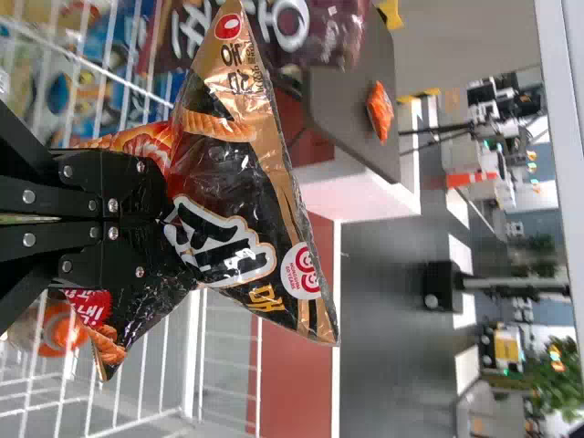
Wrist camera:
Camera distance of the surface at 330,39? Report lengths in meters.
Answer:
around 0.31 metres
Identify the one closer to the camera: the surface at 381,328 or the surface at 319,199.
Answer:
the surface at 319,199
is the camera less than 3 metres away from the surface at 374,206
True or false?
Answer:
true
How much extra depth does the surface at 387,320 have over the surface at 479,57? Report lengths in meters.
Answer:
around 1.28 metres
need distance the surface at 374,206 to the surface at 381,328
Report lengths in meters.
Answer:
around 1.44 metres
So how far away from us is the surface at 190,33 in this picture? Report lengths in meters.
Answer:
around 0.35 metres
